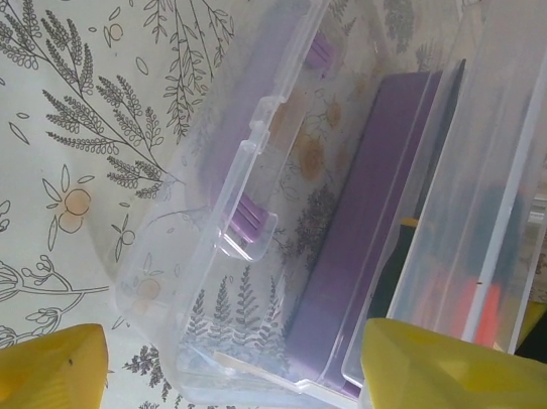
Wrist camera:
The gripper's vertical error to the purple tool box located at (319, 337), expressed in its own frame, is 14 centimetres down.
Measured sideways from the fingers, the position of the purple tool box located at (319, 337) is 6 centimetres to the right.
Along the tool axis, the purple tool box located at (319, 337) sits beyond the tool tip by 14 centimetres.
